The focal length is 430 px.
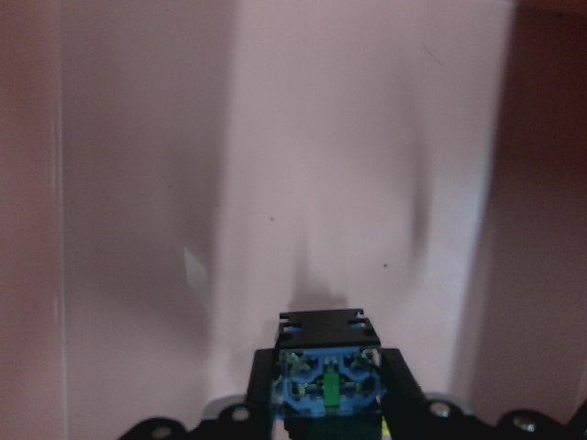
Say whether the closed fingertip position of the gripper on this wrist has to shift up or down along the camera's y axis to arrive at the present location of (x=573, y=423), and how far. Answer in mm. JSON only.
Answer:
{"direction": "down", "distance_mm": 28}

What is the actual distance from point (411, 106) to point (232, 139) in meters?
0.065

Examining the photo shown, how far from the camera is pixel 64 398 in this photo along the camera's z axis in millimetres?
163

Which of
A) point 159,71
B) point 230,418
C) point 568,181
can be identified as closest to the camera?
point 230,418

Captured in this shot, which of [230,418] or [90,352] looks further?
[90,352]

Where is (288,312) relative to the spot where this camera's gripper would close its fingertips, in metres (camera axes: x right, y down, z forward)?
(-0.015, -0.023, 0.004)

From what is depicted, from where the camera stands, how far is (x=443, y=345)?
0.568 ft

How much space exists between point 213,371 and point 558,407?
0.489 ft

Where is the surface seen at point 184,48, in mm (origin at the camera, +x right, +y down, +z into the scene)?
(-37, -58, 142)

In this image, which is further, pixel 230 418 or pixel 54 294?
pixel 54 294

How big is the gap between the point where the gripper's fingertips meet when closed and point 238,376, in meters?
0.036

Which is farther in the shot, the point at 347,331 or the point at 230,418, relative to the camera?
the point at 347,331

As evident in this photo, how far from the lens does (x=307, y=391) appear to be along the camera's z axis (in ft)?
0.441

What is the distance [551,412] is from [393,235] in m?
0.110

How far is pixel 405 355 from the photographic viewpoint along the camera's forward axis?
173mm

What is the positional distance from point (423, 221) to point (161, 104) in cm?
10.3

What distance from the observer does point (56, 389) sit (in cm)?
15.8

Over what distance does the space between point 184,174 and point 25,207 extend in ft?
0.165

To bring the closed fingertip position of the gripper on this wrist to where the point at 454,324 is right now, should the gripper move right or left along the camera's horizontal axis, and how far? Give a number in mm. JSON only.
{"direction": "right", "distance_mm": 52}

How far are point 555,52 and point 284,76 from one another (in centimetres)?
9.8

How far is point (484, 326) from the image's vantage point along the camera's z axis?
173mm

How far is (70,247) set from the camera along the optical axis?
0.496 ft

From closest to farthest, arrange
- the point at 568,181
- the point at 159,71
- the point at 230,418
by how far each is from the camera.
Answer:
the point at 230,418 → the point at 159,71 → the point at 568,181

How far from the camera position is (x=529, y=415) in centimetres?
10.3

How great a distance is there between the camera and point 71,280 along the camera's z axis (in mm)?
154

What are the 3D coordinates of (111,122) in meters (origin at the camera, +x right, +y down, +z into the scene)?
(-0.062, -0.034, 0.144)

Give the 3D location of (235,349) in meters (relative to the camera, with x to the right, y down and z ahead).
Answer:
(-0.023, 0.050, 0.166)
